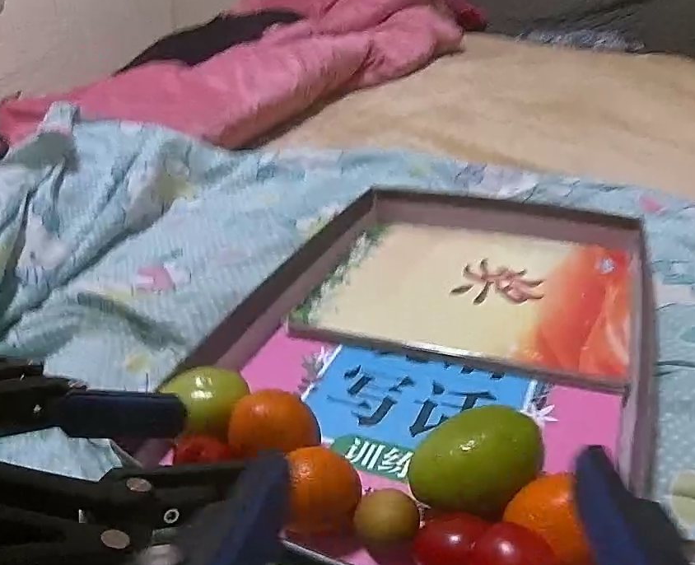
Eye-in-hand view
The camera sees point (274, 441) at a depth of 7.9 inches.
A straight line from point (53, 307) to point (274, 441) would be 11.3 inches long.
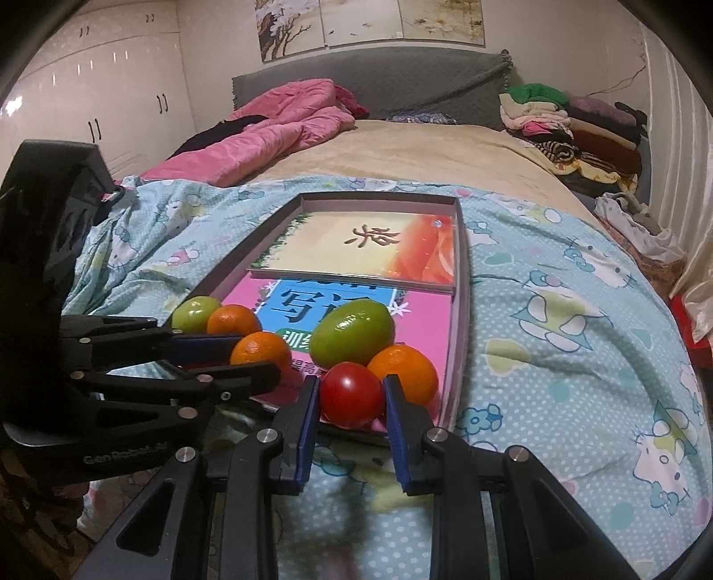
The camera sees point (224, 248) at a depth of 12.6 inches.
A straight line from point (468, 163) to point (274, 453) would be 28.3 inches long.
